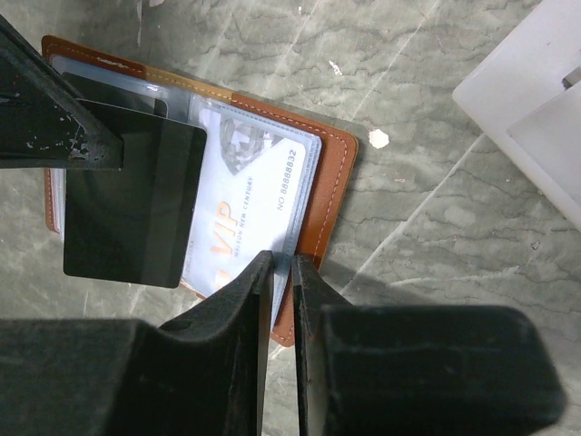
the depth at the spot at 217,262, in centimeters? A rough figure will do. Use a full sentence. The z-distance from the camera to the spot at 217,262 is 17 centimeters.
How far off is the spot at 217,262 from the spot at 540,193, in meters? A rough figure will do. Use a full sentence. The spot at 540,193 and the spot at 217,262 are 0.13 meters apart.
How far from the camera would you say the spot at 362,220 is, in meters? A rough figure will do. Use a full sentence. From the lens, the spot at 362,220 is about 0.14 meters away.
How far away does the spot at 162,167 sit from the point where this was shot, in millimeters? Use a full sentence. The camera sees the spot at 162,167 at a depth of 156 millimeters.
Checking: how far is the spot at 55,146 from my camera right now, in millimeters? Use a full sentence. The spot at 55,146 is at a depth of 134 millimeters.
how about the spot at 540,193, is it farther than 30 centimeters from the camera nope
